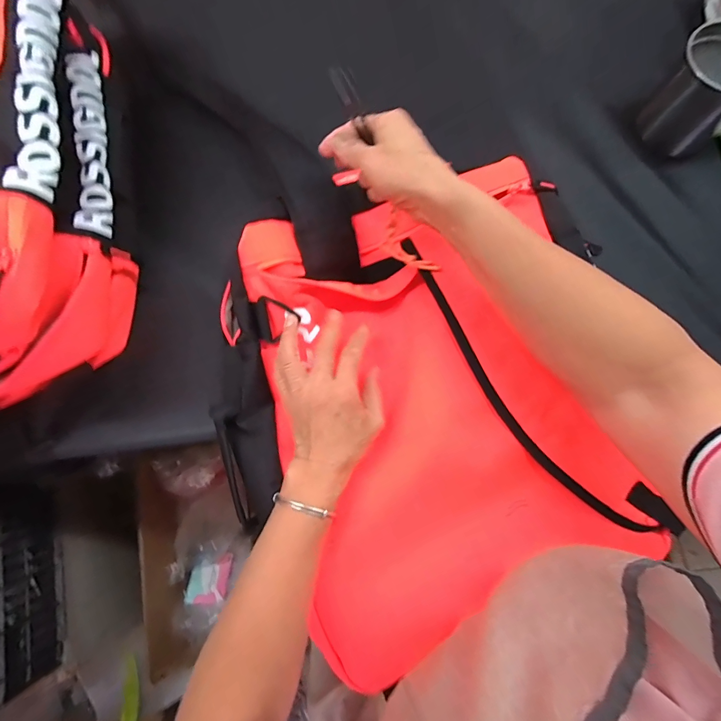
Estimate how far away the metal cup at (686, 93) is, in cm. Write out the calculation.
Endpoints: (720, 21), (643, 142)
Physical size ≈ 17.2 cm
Apparent size = √((720 - 643)² + (142 - 21)²) = 143 px
Focal length ≈ 370 px
Distance from the camera = focal length × physical size / apparent size = 370 × 17.2 / 143 = 44.5 cm
